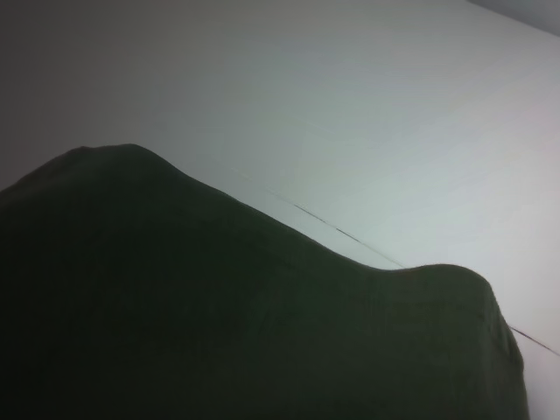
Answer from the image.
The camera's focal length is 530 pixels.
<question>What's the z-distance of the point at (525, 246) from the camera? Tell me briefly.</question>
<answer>That's 354 millimetres.</answer>
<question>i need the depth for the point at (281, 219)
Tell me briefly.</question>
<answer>Approximately 327 millimetres.</answer>
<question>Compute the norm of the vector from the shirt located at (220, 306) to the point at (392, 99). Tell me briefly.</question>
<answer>Around 342 millimetres, point to point.</answer>
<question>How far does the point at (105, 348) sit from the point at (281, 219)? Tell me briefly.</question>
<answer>They're about 162 millimetres apart.</answer>
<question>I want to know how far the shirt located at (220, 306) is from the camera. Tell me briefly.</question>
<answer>199 millimetres from the camera.</answer>
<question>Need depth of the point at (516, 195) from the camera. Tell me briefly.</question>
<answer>The point at (516, 195) sits about 401 millimetres away.</answer>
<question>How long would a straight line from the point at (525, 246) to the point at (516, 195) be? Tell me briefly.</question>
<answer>That's roughly 60 millimetres.</answer>
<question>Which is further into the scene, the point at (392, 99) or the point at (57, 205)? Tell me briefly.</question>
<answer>The more distant is the point at (392, 99).</answer>
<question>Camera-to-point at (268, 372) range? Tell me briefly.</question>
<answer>It's about 181 millimetres away.</answer>
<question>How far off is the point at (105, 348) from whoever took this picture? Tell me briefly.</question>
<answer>Somewhere near 182 millimetres.</answer>
